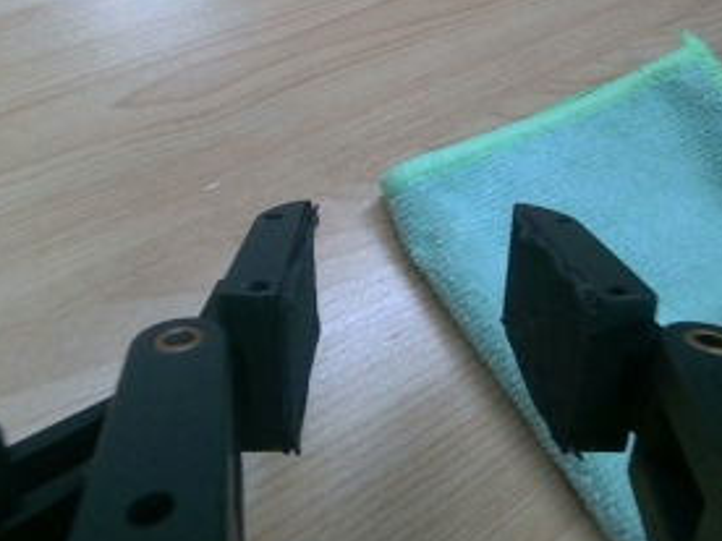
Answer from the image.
More than 6 cm between the camera and the point at column 338, row 510? Yes or no? -> yes
Let me know the depth of the point at column 27, row 155. Tell me briefly. -> The point at column 27, row 155 sits about 15.2 cm away.
Depth of the point at column 435, row 435 from the viewer? Tell me briefly. -> Approximately 13.7 cm.
